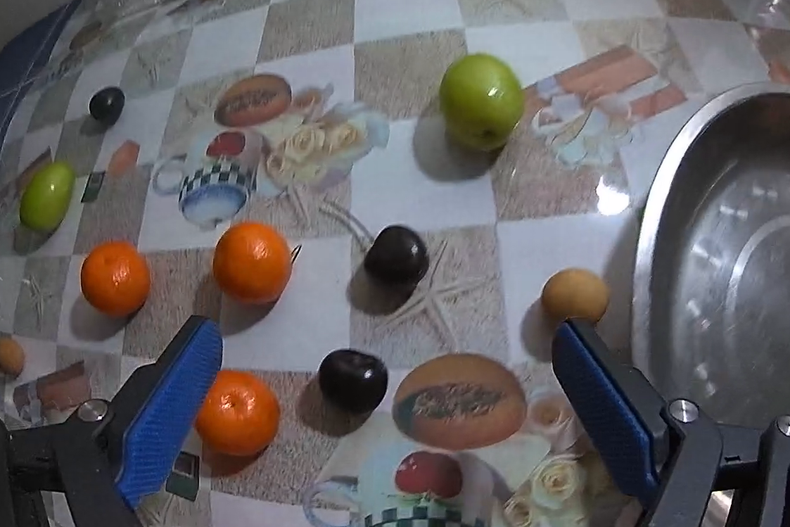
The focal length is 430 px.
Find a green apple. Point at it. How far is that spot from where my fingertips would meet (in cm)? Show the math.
Where the fingertips would meet: pixel (386, 320), depth ≈ 12.9 cm
Green apple: pixel (481, 91), depth ≈ 17.8 cm
Ahead = object depth − fingertip depth = 17.8 − 12.9 = 4.9 cm
Right of the fingertips ≈ 4.1 cm
Down from the fingertips ≈ -8.4 cm
Distance = √(ahead² + right² + down²) = √(4.9² + 4.1² + (-8.4)²) = 10.6 cm
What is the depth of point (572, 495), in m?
0.129
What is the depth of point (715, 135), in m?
0.154
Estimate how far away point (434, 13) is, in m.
0.250
